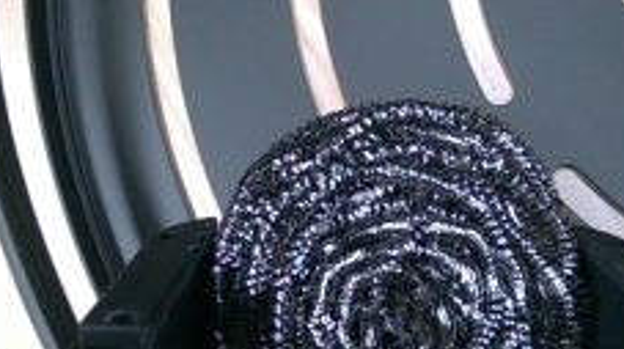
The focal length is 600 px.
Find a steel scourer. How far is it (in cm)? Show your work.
Position in the image: (399, 311)
Endpoints: (218, 300), (586, 300)
Span in pixels = 586 − 218 = 368 px
Physical span ≈ 4.4 cm
Depth = focal length × physical span / span in pixels = 600 × 4.4 / 368 = 7.2 cm
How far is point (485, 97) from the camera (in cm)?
14.7
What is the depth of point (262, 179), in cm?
7.4
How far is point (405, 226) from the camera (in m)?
0.068
